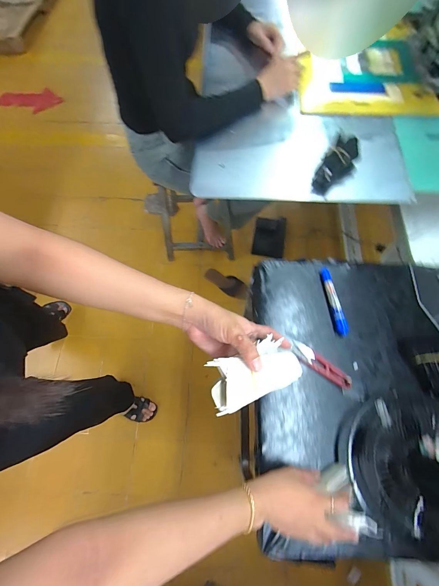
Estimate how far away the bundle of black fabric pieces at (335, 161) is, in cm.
61.9
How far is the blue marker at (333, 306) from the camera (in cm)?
57.0
